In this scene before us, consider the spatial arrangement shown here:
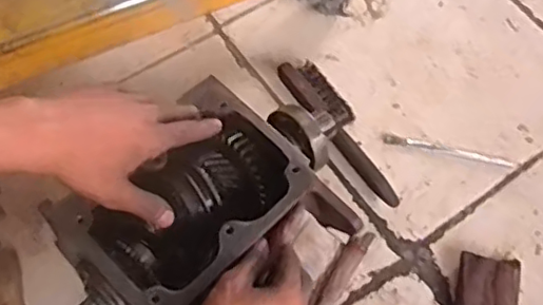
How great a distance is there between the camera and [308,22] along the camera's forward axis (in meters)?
0.918

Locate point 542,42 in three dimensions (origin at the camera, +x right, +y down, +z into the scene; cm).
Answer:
(38.7, -15.7, 93.9)

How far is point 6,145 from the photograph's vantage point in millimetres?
396

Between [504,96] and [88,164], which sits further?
[504,96]

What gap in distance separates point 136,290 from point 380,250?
0.355 m

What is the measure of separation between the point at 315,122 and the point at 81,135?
12.10 inches

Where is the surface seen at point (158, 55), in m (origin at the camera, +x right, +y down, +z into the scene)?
(-0.157, -0.135, 0.883)

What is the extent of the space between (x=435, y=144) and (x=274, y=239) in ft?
1.221

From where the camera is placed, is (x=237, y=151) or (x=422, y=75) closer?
(x=237, y=151)

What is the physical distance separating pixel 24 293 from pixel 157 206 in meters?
0.314

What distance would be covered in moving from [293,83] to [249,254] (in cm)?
35.8

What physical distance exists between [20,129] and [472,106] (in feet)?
2.131

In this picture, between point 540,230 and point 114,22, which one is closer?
point 114,22

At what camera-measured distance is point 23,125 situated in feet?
1.316

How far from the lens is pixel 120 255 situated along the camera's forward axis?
58.5cm

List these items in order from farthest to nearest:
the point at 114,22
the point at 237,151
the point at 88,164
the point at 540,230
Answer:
the point at 540,230 > the point at 114,22 > the point at 237,151 > the point at 88,164

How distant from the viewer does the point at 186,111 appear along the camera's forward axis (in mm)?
571

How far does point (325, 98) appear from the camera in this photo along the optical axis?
2.747ft

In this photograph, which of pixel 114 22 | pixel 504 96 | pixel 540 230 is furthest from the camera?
pixel 504 96

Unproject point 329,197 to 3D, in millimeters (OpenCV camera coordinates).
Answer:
(53, 42, 598)

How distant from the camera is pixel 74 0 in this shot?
69.2 centimetres

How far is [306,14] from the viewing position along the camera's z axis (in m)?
0.919

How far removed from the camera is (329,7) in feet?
2.912
